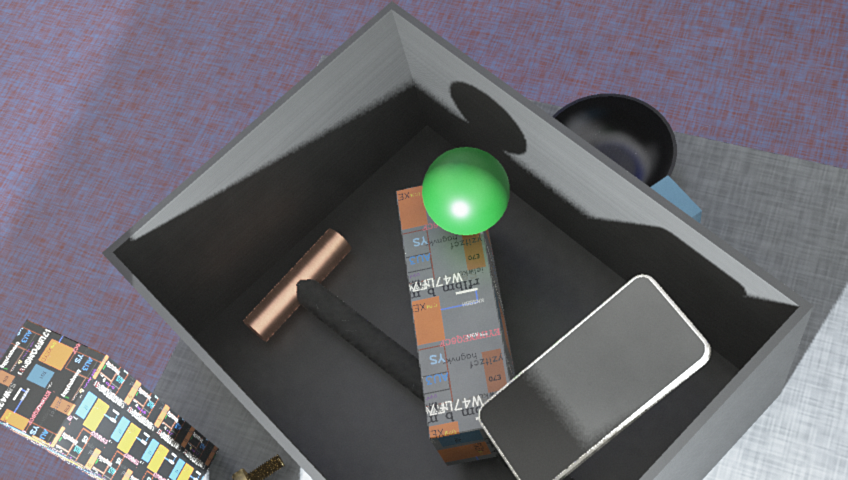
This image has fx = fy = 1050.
Question: In this picture, how far from the camera is the surface at column 168, row 345 in m?
Answer: 1.716

Question: Does the gap between the lens and the bolt at pixel column 261, row 470 exceed 1.5 m? Return a boolean.
Answer: False

Question: The phone at pixel column 593, row 382 from the ball at pixel column 465, row 191, distance in m?
Answer: 0.167

Question: How far does the camera sit from the phone at pixel column 593, row 382 in m?
Answer: 0.710

Question: The ball at pixel column 465, row 191 is how far from the camera in m?
Answer: 0.768

Question: Straight-line distance, the bolt at pixel column 261, row 470 to the box at pixel column 454, row 328 in m?
Answer: 0.202

Question: Which is closer to the camera if you compare the surface at column 324, row 277 and the surface at column 559, row 418?
Answer: surface at column 559, row 418

